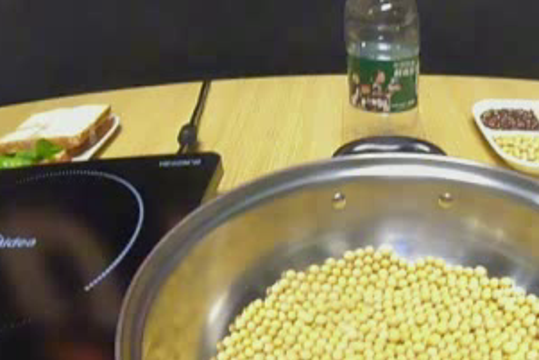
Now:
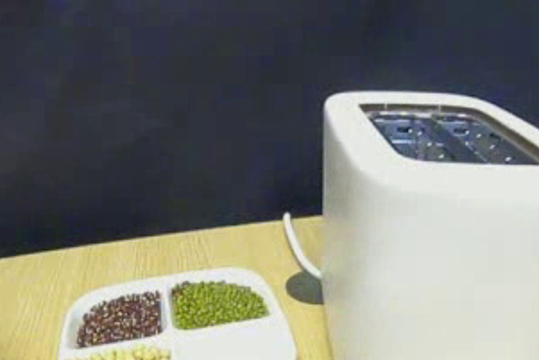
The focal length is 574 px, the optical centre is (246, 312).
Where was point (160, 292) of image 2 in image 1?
[533, 110]
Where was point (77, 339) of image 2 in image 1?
[488, 125]
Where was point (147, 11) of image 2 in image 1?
out of view
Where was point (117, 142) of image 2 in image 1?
[470, 9]
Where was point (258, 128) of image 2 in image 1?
out of view
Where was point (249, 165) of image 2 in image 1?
out of view
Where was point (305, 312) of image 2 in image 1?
out of view
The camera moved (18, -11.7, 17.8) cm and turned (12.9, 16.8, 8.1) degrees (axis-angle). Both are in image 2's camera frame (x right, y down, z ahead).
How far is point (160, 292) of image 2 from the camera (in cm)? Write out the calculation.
In image 1: (533, 110)
Lens distortion: too large to triangulate
Depth by eye ≈ 45.4 cm
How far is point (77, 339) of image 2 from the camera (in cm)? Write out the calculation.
In image 1: (488, 125)
Lens distortion: too large to triangulate
Depth by eye ≈ 41.0 cm
